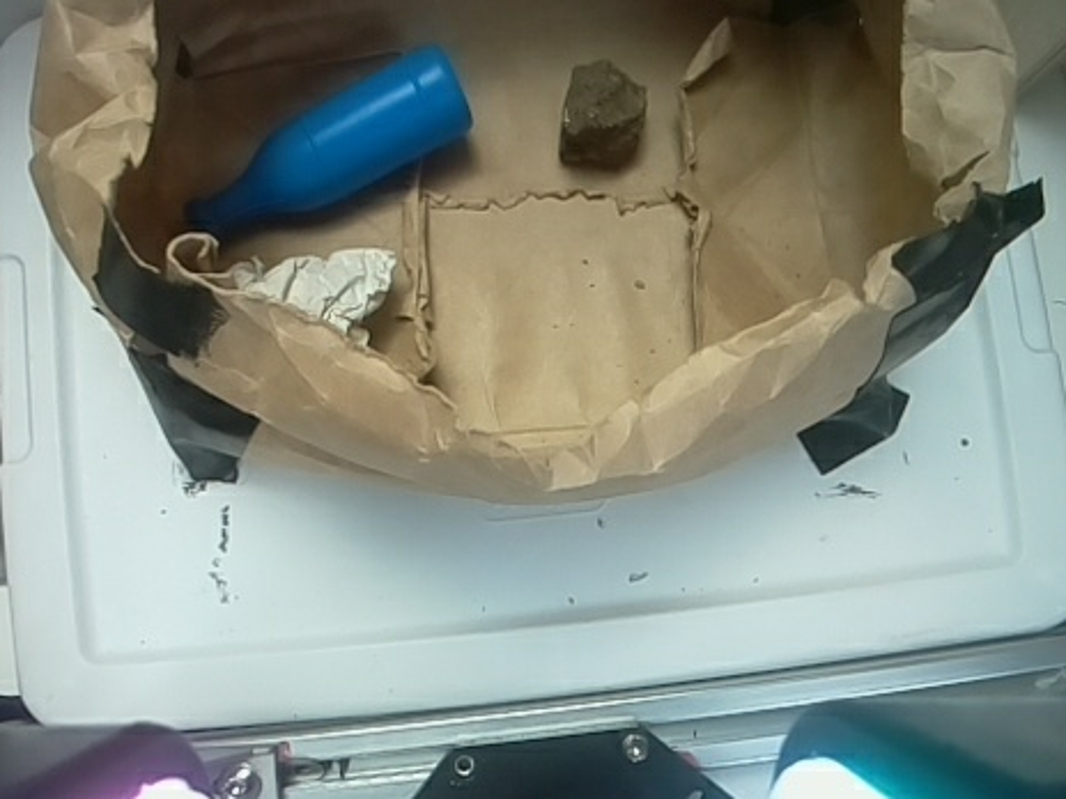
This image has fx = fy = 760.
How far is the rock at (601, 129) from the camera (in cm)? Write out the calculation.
Actual span ≈ 3.7 cm
Edges: (596, 168), (610, 63)
Span in the image = √((610 - 596)² + (168 - 63)²) = 106 px
Distance from the camera = focal length · actual span / span in the image = 760 · 3.7 / 106 = 26.5 cm
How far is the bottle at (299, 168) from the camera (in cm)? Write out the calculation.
Actual span ≈ 11.0 cm
Edges: (199, 224), (457, 82)
Span in the image = √((457 - 199)² + (224 - 82)²) = 294 px
Distance from the camera = focal length · actual span / span in the image = 760 · 11.0 / 294 = 28.4 cm
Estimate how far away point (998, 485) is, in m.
0.280
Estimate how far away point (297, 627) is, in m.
0.284
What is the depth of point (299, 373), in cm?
17.0
